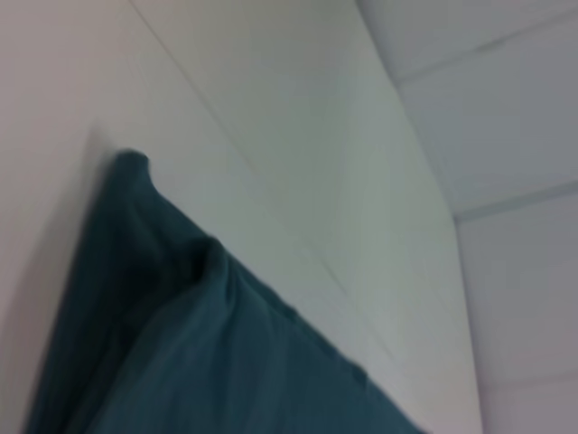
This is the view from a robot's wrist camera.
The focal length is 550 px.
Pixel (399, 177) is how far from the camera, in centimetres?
About 87.4 cm.
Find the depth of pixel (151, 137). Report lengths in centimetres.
Approximately 31.4 cm.
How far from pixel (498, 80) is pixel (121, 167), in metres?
That's roughly 0.893 m.
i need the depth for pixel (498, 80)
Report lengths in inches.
Roughly 39.4 in.
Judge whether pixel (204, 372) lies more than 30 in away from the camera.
no
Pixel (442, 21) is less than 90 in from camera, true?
yes
